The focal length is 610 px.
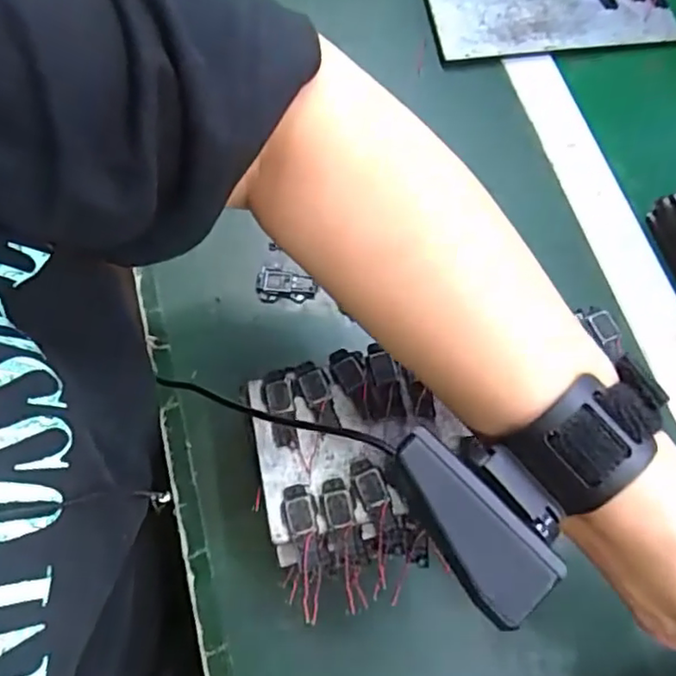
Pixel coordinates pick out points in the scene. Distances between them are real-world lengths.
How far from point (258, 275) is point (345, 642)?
8.62 inches

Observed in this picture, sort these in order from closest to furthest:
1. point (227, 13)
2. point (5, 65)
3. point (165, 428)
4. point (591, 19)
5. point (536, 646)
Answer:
point (5, 65), point (227, 13), point (536, 646), point (165, 428), point (591, 19)

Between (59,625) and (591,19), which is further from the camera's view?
(591,19)

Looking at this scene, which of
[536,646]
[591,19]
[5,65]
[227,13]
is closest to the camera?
[5,65]

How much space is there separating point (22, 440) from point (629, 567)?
0.207 m

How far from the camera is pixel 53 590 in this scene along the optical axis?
217 mm

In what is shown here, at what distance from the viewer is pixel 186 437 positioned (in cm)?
36.8

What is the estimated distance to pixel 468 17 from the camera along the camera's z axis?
455mm

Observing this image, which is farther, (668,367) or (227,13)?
(668,367)

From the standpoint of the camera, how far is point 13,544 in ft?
0.674

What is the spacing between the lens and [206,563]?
0.350 m

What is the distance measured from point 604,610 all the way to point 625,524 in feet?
0.540

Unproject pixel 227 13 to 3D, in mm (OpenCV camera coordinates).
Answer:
(-37, -109, 201)

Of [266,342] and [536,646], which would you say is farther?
[266,342]

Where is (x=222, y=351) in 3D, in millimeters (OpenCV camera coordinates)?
(-72, 8, 390)

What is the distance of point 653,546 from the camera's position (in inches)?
7.96

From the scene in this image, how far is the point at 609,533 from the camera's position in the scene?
0.210m

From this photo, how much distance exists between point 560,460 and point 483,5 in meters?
0.401

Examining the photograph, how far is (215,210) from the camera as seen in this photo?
212 mm

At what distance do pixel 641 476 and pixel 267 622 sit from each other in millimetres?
224

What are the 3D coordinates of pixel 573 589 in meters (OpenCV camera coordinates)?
(0.131, 0.138, 0.339)

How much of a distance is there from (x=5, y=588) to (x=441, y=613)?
0.738ft

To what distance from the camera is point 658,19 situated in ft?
1.508
